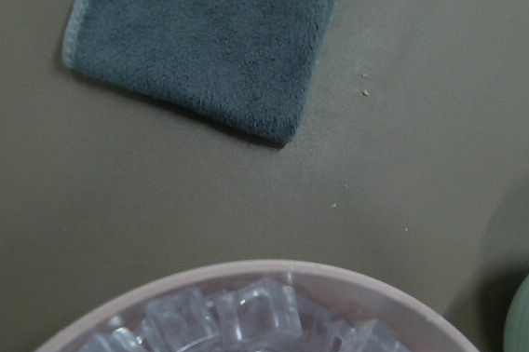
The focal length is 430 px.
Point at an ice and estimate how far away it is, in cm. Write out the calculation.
Location: (259, 314)
Edge pixels: (221, 322), (296, 304)
Size in the image = √((296 − 221)² + (322 − 304)²) = 77 px
True size ≈ 3.3 cm
Depth = focal length × true size / size in the image = 430 × 3.3 / 77 = 18.4 cm
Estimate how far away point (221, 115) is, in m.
0.221
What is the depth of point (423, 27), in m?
0.263
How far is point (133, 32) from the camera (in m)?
0.212
